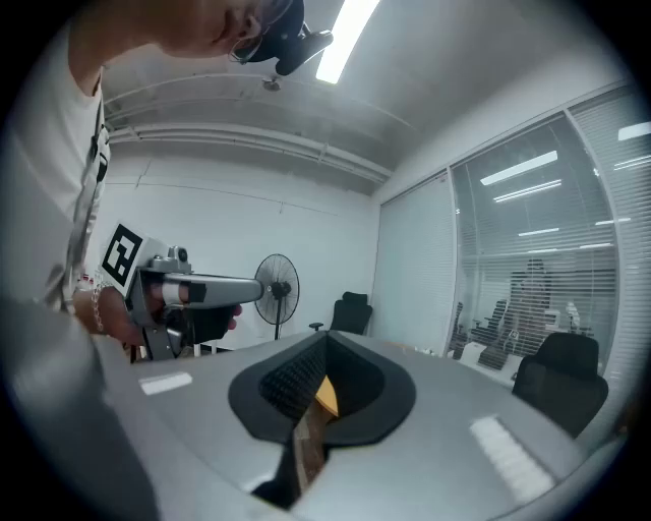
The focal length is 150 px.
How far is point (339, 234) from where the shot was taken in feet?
7.180

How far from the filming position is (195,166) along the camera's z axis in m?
1.687

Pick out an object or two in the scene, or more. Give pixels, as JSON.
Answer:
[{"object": "table", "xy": [427, 427]}]

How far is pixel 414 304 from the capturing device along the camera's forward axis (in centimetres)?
133.5

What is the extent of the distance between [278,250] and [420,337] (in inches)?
73.64

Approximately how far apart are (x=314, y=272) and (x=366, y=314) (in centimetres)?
88.4

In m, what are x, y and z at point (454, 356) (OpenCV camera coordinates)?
(0.944, 0.737, 0.851)

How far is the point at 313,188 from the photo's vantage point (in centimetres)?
214.2

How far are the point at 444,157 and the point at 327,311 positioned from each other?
88.90 inches

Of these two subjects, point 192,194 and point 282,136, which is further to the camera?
point 192,194

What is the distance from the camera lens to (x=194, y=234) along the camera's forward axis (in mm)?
1680

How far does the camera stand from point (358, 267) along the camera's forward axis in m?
2.230

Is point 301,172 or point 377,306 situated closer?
point 377,306

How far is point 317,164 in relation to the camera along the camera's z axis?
218.5 cm

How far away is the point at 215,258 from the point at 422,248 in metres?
2.411

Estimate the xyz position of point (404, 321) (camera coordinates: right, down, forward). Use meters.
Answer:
(0.768, 0.632, 1.416)

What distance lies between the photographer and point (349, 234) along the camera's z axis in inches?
87.55
